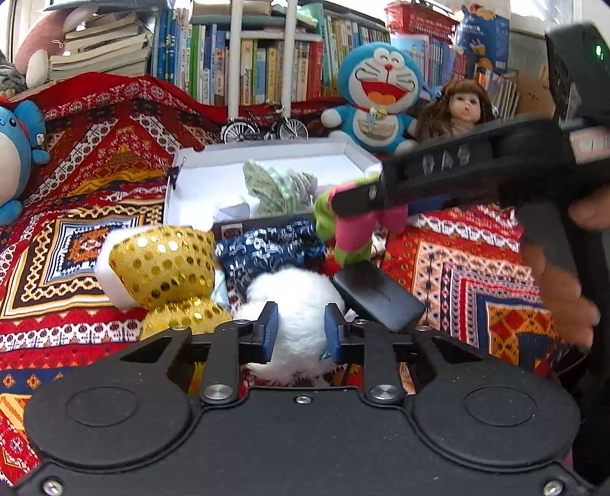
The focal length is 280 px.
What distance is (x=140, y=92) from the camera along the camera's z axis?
38.1 cm

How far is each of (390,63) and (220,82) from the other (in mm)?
335

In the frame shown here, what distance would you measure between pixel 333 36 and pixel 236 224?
56.7cm

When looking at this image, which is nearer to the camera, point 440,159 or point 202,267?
point 440,159

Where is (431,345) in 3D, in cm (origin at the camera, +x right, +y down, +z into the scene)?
(4.2, 3.5, 8.3)

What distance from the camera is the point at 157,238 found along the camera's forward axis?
168 millimetres

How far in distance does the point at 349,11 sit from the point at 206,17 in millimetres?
350

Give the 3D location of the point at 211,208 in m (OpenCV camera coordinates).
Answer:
(-0.112, -0.040, 0.332)

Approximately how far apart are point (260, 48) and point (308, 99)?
0.159 metres

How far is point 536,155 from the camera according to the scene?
2.99 inches

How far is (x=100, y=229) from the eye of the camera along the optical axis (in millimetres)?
278

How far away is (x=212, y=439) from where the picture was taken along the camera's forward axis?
4.4 centimetres

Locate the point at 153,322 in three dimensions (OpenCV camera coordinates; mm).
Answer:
(-89, 49, 147)

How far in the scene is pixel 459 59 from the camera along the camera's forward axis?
2.112 feet

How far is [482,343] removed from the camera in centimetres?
20.3

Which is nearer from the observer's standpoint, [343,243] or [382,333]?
[382,333]

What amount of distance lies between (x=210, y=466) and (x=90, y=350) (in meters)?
0.200

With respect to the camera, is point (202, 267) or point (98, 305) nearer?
point (202, 267)

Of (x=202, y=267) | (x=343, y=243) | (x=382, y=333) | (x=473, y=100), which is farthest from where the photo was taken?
(x=473, y=100)

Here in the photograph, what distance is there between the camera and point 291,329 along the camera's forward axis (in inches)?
5.40

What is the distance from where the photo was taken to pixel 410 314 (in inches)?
7.29

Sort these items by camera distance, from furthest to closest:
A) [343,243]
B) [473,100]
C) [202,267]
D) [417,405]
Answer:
[473,100] → [343,243] → [202,267] → [417,405]

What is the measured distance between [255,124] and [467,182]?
49.2 centimetres
